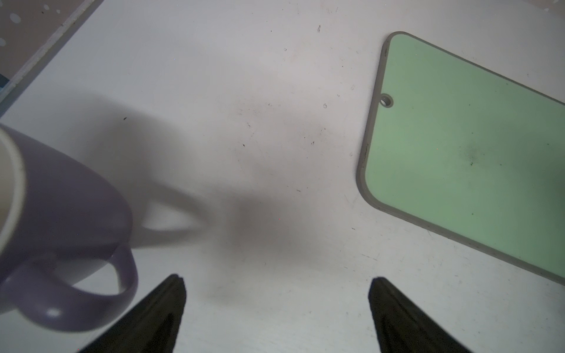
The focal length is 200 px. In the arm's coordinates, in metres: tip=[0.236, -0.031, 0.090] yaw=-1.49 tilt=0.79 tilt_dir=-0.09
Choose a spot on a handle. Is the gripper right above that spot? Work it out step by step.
Handle: pixel (59, 306)
Spot straight below the gripper: (264, 265)
Gap right in the picture ≈ -0.081 m
Gap up in the picture ≈ -0.001 m
Picture right, in the arm's axes = (cos(yaw), sin(yaw)) = (cos(-1.49), sin(-1.49)) = (0.081, -0.997)
Picture up, in the arm's axes = (-sin(yaw), cos(yaw)) = (0.997, 0.081)
Move = gap right × picture right + gap up × picture up = -0.081 × (0.081, -0.997) + (-0.001) × (0.997, 0.081) = (-0.008, 0.081) m
New position = tip + move = (0.236, -0.031) + (-0.008, 0.081) = (0.228, 0.050) m
Distance to move = √((-0.008)² + 0.081²) = 0.081 m
Lined up (within 0.02 m)? 0.081 ≥ 0.02, so no
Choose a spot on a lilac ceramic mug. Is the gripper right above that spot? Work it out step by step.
Lilac ceramic mug: pixel (65, 216)
Spot straight below the gripper: (264, 265)
Gap right in the picture ≈ -0.100 m
Gap up in the picture ≈ 0.030 m
Picture right, in the arm's axes = (cos(yaw), sin(yaw)) = (cos(-1.49), sin(-1.49)) = (0.081, -0.997)
Picture up, in the arm's axes = (-sin(yaw), cos(yaw)) = (0.997, 0.081)
Move = gap right × picture right + gap up × picture up = -0.100 × (0.081, -0.997) + 0.030 × (0.997, 0.081) = (0.022, 0.102) m
New position = tip + move = (0.236, -0.031) + (0.022, 0.102) = (0.258, 0.071) m
Distance to move = √(0.022² + 0.102²) = 0.104 m
Lined up (within 0.02 m)? 0.104 ≥ 0.02, so no
